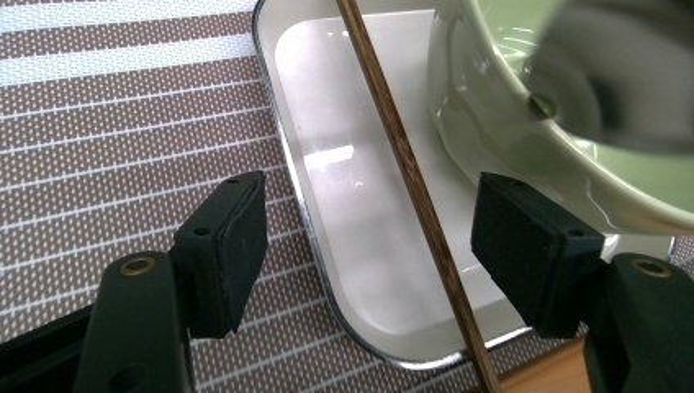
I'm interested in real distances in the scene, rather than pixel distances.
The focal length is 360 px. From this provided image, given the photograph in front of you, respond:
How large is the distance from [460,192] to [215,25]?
4.75 inches

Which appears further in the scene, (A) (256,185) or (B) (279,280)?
(B) (279,280)

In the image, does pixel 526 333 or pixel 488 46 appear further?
pixel 526 333

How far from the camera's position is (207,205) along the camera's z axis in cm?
8.3

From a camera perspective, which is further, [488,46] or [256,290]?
[256,290]

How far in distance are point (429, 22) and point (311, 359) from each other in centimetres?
15.2

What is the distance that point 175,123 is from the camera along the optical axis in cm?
12.8

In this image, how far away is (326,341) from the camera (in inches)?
4.58

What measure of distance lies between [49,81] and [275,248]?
0.321 feet

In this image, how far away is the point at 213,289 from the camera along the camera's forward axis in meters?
0.07

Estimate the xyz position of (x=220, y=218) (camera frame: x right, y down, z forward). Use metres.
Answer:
(-0.027, 0.005, 0.076)

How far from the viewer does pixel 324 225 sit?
127 mm

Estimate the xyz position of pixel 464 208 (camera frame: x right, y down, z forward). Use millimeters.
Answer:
(46, 5, 140)

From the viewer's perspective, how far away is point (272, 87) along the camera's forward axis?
0.12 metres

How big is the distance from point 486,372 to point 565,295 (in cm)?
4.8

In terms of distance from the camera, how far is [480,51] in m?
0.08

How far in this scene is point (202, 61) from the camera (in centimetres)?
13.8

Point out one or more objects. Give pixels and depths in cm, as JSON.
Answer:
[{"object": "chopstick", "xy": [410, 176], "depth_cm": 11.9}]
